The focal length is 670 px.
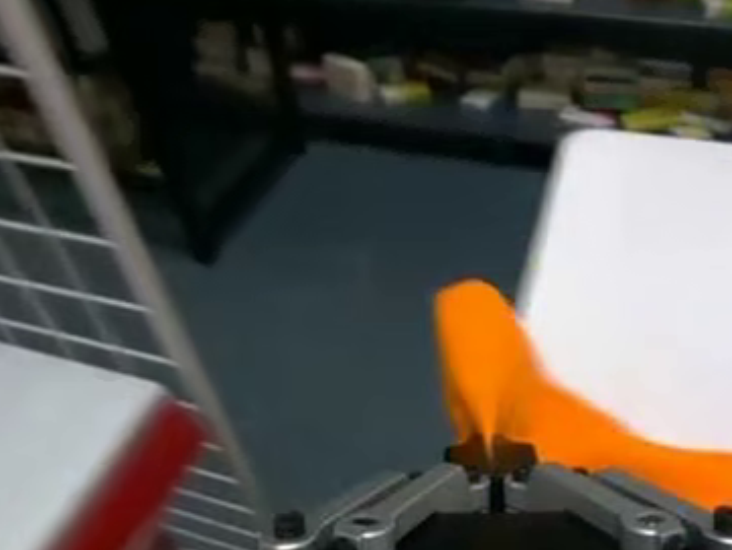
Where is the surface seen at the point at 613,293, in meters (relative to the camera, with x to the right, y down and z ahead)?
(0.168, 0.012, 0.437)

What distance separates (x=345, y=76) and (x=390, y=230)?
512 millimetres

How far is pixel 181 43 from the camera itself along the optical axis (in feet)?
7.518

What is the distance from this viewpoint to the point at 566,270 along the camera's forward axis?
1.509ft

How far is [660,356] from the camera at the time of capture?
394 mm

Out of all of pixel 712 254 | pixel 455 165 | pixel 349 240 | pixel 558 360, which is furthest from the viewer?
pixel 455 165

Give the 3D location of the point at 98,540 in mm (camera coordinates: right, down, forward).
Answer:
(-158, 159, 416)

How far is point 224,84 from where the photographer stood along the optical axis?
7.136 feet

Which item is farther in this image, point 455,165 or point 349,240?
point 455,165

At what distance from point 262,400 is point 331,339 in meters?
0.201

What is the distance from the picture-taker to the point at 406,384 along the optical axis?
137.8 centimetres

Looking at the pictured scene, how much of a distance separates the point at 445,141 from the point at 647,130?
0.598 m

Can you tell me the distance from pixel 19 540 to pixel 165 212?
1.618 metres

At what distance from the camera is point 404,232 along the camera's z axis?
1729mm

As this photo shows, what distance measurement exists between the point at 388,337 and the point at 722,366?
43.76 inches

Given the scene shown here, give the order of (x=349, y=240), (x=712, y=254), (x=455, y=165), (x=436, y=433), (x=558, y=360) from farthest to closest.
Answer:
(x=455, y=165), (x=349, y=240), (x=436, y=433), (x=712, y=254), (x=558, y=360)

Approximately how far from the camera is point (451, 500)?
20.0cm

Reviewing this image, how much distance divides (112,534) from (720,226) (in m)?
0.463

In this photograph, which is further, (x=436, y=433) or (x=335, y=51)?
(x=335, y=51)

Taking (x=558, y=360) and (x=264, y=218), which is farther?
(x=264, y=218)

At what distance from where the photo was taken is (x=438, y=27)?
76.77 inches

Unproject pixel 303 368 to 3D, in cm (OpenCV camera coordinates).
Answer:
(-12.9, 19.9, 145.1)

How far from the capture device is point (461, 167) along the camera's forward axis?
190.4 centimetres
